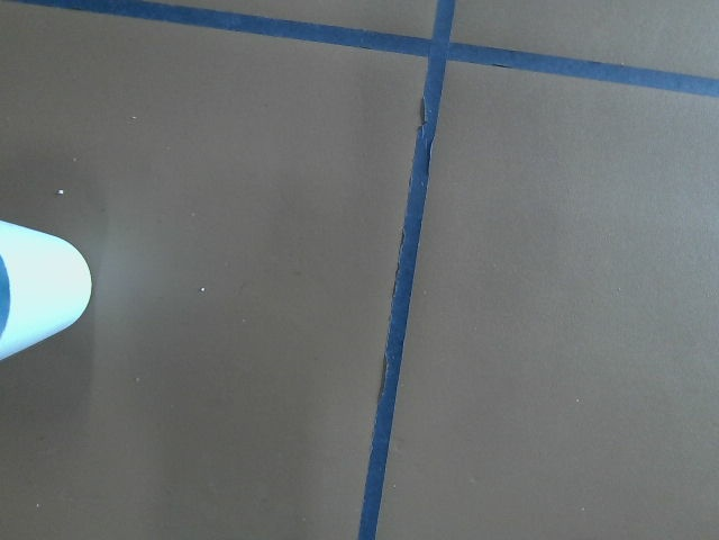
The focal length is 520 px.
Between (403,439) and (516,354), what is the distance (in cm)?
8.2

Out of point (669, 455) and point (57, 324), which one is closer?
point (57, 324)

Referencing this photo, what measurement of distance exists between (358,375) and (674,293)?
188 mm

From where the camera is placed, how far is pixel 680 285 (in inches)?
11.75

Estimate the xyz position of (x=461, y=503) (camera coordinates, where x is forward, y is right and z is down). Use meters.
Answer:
(0.305, 0.059, 0.138)

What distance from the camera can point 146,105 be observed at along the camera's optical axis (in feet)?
0.985

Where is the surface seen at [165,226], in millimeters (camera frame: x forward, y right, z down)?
(303, -114, -24)

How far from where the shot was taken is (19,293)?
0.225m

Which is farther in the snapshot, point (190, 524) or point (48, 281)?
point (190, 524)

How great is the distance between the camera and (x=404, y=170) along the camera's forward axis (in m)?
0.299

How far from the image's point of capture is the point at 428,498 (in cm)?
30.6

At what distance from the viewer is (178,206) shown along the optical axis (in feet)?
0.992

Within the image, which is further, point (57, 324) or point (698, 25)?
point (698, 25)

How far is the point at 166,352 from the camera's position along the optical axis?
306mm

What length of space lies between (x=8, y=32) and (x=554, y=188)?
32.9cm

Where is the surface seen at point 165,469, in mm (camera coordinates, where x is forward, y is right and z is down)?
(308, -116, 120)

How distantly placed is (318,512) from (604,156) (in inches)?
10.44

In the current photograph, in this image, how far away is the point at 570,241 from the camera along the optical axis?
29.9 centimetres

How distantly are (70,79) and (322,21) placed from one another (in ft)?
0.493

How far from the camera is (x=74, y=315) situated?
0.954 feet

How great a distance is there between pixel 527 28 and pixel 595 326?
0.175m
